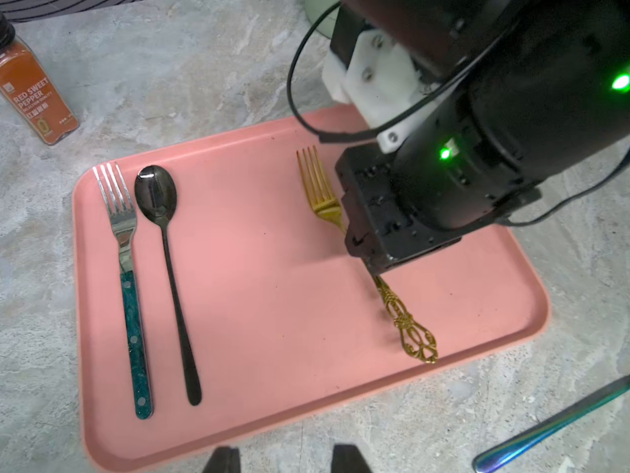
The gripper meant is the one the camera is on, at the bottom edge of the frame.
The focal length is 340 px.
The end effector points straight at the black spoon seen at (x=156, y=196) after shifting 0.121 meters left and 0.003 meters up.
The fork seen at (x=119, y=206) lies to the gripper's left.
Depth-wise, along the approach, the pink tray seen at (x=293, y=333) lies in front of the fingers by 0.163 meters.
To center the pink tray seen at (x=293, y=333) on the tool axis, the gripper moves 0.005 meters right and 0.083 meters down.
